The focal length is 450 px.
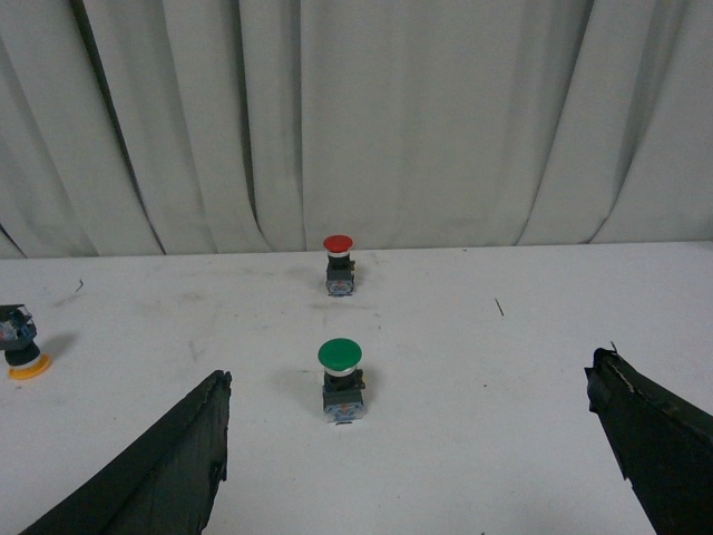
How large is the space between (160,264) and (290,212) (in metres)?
0.221

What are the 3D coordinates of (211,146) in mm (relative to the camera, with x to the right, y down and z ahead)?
(-193, -167, 585)

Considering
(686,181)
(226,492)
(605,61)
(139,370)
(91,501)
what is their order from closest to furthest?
1. (91,501)
2. (226,492)
3. (139,370)
4. (605,61)
5. (686,181)

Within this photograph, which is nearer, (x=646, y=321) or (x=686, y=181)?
(x=646, y=321)

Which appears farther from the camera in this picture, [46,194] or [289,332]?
[46,194]

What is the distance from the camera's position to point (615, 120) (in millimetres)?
563

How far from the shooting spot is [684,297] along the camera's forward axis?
0.573 m

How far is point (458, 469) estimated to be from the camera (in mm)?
369

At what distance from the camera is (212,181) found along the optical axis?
0.616m

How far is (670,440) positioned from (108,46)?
637 millimetres

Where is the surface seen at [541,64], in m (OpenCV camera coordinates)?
(0.224, -0.253, 0.533)

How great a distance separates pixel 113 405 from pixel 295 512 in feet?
0.747

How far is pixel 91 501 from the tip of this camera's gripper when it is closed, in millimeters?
60

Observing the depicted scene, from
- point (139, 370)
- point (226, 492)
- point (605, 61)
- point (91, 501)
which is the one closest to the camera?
point (91, 501)

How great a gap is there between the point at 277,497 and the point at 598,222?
1.928 ft

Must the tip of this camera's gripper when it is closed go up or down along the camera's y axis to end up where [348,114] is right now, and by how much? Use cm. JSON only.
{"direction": "up", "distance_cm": 22.7}

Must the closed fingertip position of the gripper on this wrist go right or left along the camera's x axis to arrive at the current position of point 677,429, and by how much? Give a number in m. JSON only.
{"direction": "right", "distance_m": 0.047}

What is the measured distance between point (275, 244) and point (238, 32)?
11.70 inches

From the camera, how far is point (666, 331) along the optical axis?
20.29 inches

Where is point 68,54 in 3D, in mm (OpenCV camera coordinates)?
(-349, -265, 531)

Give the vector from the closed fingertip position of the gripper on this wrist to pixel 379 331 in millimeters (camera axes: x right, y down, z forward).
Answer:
(18, 47, 429)

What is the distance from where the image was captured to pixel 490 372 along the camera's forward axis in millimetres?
465

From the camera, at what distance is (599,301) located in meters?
0.569

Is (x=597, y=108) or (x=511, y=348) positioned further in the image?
(x=597, y=108)

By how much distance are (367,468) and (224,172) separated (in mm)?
428

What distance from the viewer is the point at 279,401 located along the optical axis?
0.438m

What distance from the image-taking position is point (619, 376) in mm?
90
